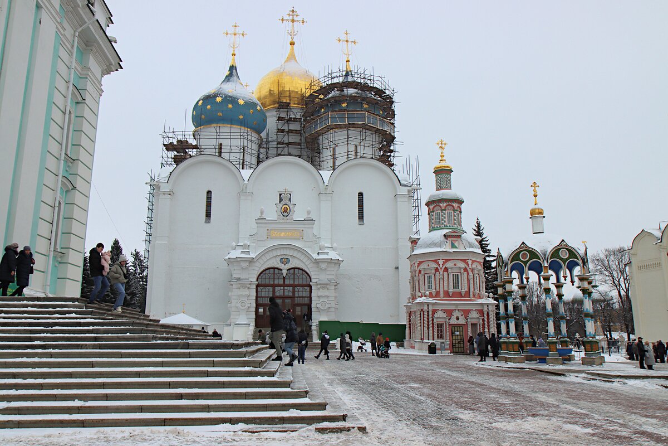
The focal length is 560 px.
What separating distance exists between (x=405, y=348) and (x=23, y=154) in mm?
22198

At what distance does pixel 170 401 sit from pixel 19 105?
8.09m

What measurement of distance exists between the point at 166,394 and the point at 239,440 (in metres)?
1.39

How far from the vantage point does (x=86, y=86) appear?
14.4 meters

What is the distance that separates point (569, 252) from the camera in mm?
19625

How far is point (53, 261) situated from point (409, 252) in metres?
23.3

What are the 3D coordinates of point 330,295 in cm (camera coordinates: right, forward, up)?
(-16, 3012, -387)

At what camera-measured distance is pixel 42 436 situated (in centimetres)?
525

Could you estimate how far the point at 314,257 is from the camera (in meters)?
30.3

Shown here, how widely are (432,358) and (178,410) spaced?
53.9 feet

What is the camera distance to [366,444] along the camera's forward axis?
532 centimetres

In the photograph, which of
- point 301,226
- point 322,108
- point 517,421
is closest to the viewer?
point 517,421

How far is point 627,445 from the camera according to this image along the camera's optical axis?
18.4 feet

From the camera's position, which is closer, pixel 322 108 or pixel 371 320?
pixel 371 320

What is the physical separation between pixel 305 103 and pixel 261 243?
13778mm

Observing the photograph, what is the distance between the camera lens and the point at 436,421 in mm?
6645

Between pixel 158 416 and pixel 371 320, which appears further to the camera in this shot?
pixel 371 320

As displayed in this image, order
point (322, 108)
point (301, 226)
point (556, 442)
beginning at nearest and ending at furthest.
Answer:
point (556, 442), point (301, 226), point (322, 108)

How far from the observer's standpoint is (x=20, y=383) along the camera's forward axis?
628 centimetres

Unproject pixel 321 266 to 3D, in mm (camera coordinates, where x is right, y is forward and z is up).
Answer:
(-675, 30250, -2323)

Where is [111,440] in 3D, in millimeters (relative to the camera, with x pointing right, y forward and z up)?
(-2060, 5203, -2014)

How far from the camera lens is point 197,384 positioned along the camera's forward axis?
6680mm
